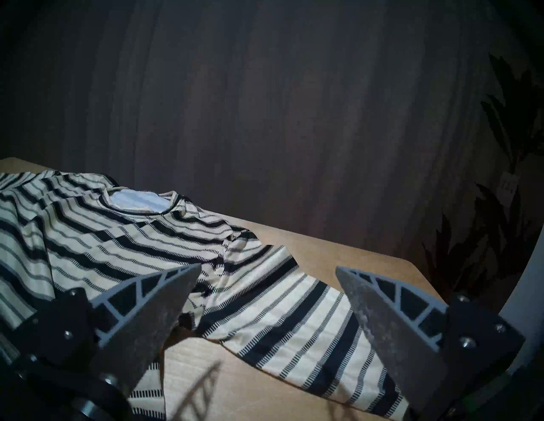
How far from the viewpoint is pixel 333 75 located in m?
0.811

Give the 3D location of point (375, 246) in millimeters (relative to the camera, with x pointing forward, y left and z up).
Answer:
(1031, -549, -195)

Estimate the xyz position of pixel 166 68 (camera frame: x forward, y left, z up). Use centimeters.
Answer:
(86.0, 47.3, 65.3)

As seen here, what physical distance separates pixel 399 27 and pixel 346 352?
46.06 inches

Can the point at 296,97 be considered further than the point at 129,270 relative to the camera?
Yes

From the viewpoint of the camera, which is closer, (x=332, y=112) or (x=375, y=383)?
(x=375, y=383)

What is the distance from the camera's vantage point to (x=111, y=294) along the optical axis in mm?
64

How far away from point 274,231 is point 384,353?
33.6cm

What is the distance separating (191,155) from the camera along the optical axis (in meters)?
0.989

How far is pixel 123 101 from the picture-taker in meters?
0.907

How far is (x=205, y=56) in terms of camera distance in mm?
840

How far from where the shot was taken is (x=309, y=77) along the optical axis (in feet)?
2.723

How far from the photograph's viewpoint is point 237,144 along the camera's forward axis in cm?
96.0

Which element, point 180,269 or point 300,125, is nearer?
point 180,269

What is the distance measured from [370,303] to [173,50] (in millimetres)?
1179

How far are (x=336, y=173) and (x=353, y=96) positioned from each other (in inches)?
13.31

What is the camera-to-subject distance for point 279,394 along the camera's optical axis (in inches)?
5.46

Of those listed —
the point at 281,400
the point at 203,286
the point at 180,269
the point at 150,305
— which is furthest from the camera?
the point at 203,286

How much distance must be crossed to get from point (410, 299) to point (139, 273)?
0.253 metres

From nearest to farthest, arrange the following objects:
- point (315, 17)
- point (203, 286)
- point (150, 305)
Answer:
1. point (150, 305)
2. point (203, 286)
3. point (315, 17)

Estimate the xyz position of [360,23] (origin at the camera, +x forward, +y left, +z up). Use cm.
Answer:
(72.1, -38.8, 78.8)

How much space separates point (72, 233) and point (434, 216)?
4.279ft

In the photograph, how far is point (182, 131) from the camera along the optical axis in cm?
95.2
